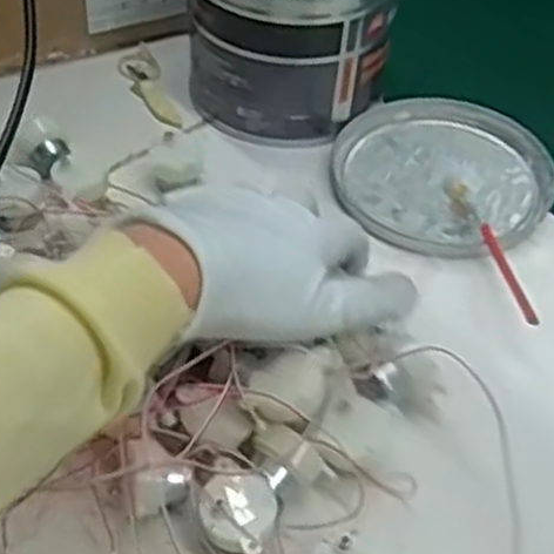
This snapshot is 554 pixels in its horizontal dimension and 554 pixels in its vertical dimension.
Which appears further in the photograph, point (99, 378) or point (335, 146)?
point (335, 146)

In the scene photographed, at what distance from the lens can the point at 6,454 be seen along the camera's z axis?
0.968 feet

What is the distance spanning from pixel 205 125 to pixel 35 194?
0.13 meters

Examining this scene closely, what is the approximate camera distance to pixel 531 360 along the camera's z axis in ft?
1.44

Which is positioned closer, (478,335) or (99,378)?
(99,378)

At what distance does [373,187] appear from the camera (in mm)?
538

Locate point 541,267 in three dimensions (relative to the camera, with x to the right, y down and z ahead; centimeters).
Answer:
(14.3, -0.5, 49.2)

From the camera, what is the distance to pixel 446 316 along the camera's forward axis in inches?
17.56

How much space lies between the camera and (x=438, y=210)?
529mm

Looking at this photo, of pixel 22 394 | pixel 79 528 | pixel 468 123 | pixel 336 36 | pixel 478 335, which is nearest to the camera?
pixel 22 394

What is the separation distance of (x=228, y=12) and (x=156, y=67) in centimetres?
9.3

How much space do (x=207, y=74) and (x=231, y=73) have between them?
0.03 m

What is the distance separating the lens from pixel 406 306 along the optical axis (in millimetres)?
428

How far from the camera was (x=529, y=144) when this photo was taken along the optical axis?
0.56 metres

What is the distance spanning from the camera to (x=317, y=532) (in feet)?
1.23

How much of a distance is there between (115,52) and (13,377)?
37.2 cm

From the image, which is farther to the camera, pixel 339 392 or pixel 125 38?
pixel 125 38

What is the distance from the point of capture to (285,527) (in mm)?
379

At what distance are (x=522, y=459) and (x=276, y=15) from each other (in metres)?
0.28

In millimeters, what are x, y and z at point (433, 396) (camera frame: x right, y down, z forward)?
(74, 56, 422)

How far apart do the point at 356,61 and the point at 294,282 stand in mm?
204

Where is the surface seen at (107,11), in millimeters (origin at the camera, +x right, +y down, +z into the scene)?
(-114, -177, 598)

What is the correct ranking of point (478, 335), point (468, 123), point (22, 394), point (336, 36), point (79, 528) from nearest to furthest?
1. point (22, 394)
2. point (79, 528)
3. point (478, 335)
4. point (336, 36)
5. point (468, 123)
